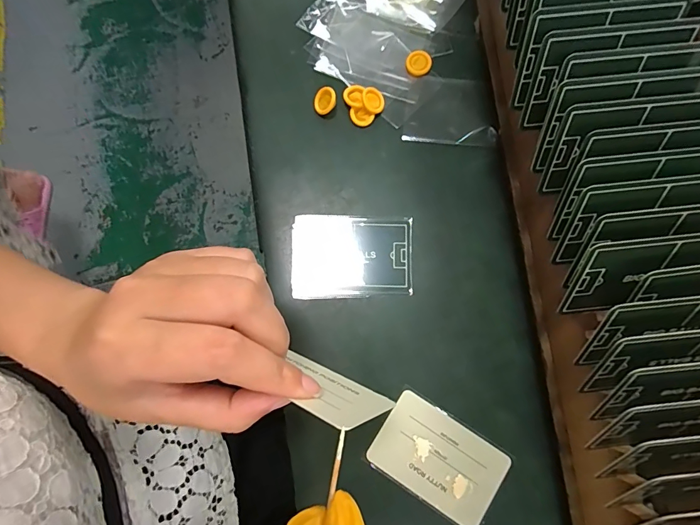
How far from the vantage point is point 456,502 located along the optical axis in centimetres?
25.6

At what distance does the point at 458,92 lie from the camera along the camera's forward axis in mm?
317

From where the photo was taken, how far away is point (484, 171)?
11.86 inches

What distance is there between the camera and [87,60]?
46.91 inches

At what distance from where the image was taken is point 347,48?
0.321m

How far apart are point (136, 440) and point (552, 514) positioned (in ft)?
1.026

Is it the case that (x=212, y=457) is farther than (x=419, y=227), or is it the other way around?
(x=212, y=457)

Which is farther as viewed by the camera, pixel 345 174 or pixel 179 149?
pixel 179 149

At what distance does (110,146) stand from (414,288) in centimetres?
118.3

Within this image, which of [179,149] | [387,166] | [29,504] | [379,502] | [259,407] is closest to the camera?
[259,407]

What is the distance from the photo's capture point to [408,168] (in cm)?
30.4

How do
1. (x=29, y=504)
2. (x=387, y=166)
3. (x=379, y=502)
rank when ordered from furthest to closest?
(x=387, y=166) → (x=379, y=502) → (x=29, y=504)

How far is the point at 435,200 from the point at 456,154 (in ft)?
0.140

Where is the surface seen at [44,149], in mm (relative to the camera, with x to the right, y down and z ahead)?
(-897, -333, 1141)

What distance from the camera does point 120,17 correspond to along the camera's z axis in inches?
47.74

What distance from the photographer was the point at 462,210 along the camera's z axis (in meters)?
0.298

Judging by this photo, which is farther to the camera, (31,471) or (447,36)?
(447,36)

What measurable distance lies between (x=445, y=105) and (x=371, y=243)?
13.1 cm

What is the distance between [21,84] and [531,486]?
1.631 meters

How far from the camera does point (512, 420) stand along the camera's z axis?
0.863 ft

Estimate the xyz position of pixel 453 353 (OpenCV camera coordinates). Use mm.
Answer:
(75, 65, 278)

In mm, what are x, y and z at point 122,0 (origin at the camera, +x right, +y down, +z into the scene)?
(-727, -835, 1242)

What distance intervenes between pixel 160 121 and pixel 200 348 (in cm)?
120.2
